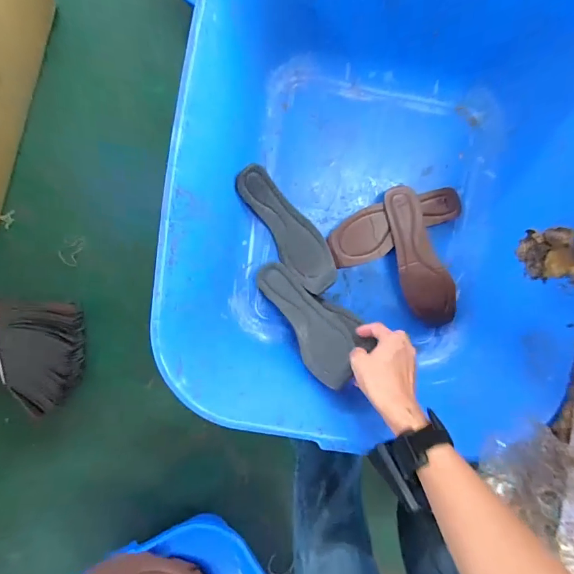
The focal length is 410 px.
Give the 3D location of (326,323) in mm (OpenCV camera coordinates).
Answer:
(56, 52, 579)

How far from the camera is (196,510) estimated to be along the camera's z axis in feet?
3.70

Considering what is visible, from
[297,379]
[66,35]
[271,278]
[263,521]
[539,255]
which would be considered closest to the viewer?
[539,255]

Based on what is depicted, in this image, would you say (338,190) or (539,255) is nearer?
(539,255)

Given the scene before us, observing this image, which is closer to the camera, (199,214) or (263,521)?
(199,214)

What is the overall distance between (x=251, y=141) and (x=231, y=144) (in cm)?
4.4

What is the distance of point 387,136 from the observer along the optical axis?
0.63m

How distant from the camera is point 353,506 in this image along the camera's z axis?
69.2 centimetres

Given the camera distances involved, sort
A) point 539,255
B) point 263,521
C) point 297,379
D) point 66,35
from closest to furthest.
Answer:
point 539,255 → point 297,379 → point 66,35 → point 263,521

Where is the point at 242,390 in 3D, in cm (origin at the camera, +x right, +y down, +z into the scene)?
(-5.7, 13.2, 51.9)

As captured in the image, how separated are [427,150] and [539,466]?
1.484ft

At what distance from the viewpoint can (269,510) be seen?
1.06 meters

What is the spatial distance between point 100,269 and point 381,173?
0.76 meters

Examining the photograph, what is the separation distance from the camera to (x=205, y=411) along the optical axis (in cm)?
48.4

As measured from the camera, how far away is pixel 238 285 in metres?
0.62

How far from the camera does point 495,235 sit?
604 mm

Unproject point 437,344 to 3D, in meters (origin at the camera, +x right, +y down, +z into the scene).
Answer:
(0.240, 0.093, 0.651)

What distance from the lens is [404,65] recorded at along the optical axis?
602mm

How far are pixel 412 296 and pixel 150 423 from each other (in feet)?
2.87

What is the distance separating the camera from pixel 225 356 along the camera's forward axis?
1.769ft

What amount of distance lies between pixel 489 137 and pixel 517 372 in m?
0.35

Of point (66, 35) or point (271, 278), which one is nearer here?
point (271, 278)

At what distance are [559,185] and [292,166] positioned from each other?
14.96 inches
